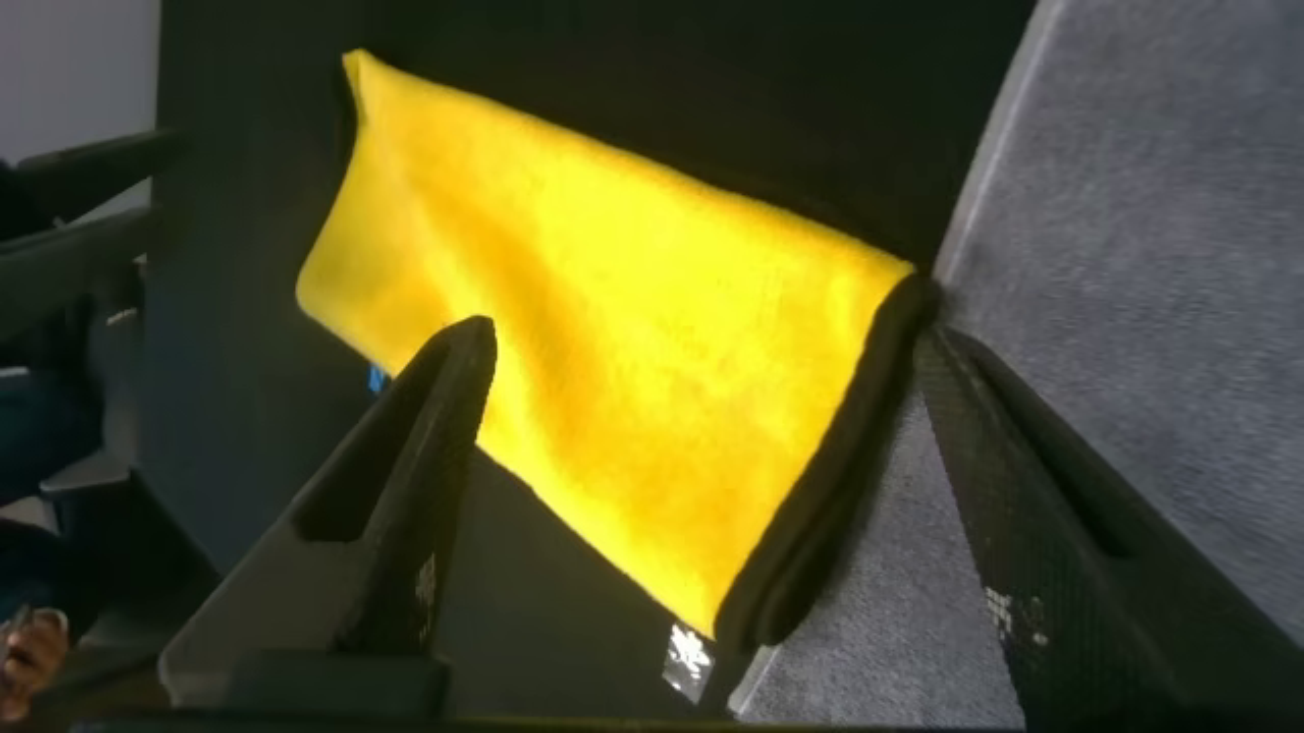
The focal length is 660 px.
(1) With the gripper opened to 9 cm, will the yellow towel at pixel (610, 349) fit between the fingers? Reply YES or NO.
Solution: NO
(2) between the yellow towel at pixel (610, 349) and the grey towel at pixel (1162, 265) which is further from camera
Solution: the yellow towel
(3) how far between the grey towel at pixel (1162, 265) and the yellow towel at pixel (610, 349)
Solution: 16.5 cm
